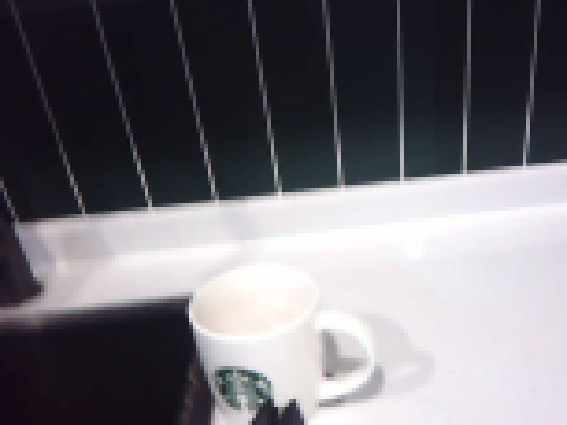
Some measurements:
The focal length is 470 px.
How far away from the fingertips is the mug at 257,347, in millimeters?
193mm
